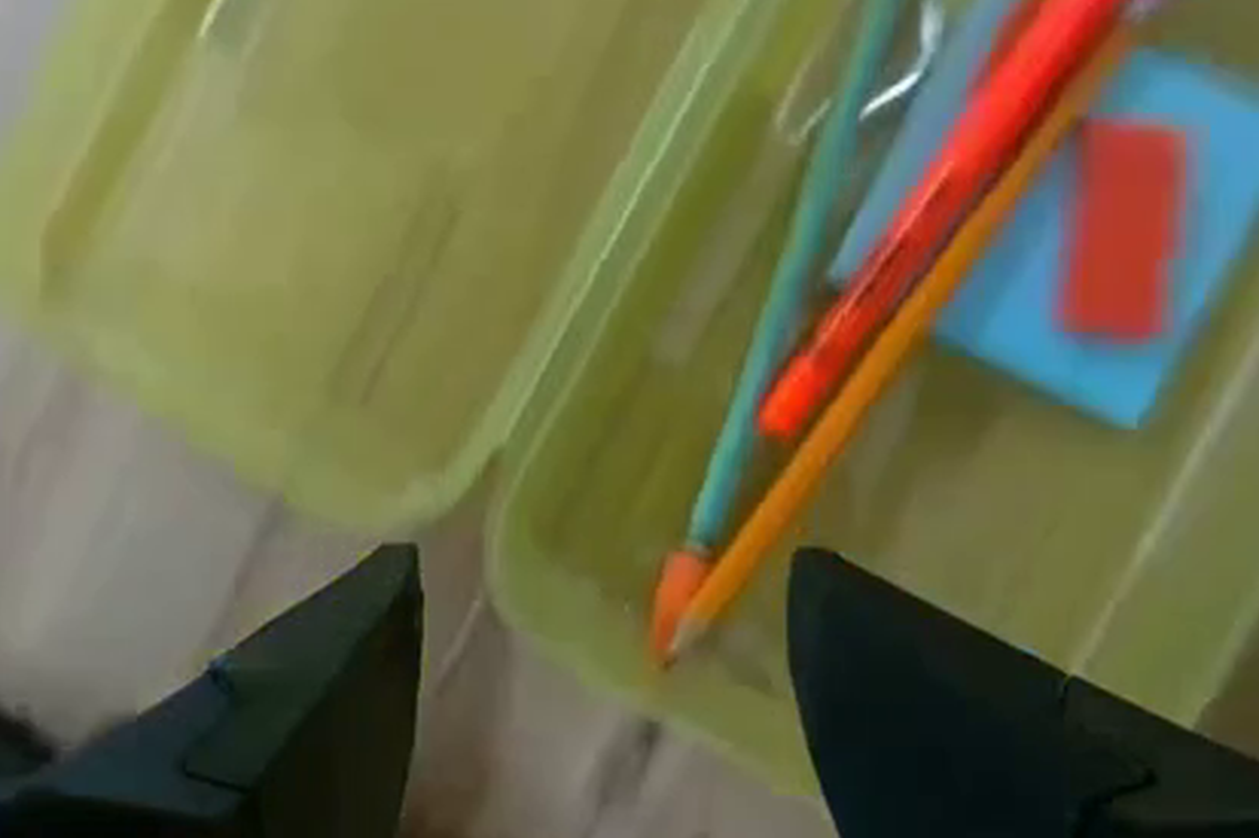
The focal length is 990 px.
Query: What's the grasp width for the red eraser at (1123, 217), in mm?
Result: 25 mm
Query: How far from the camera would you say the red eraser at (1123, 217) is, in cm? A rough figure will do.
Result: 22 cm
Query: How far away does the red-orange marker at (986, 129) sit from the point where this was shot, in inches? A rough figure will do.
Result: 9 in
